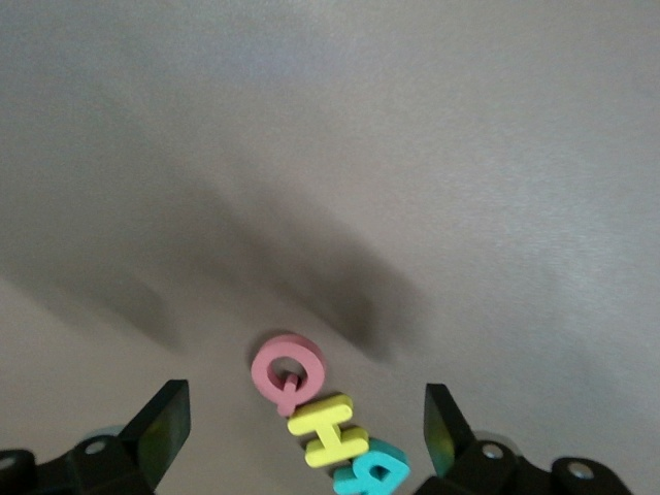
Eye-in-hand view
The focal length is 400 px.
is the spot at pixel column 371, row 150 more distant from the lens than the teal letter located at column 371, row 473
no
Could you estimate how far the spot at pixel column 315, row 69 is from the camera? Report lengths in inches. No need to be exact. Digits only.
6
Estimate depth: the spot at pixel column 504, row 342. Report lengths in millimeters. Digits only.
176
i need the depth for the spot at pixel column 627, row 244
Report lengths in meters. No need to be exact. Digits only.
0.16
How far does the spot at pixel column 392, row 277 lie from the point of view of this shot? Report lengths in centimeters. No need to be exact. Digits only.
17
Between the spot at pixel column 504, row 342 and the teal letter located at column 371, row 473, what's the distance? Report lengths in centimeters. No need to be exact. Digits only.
9
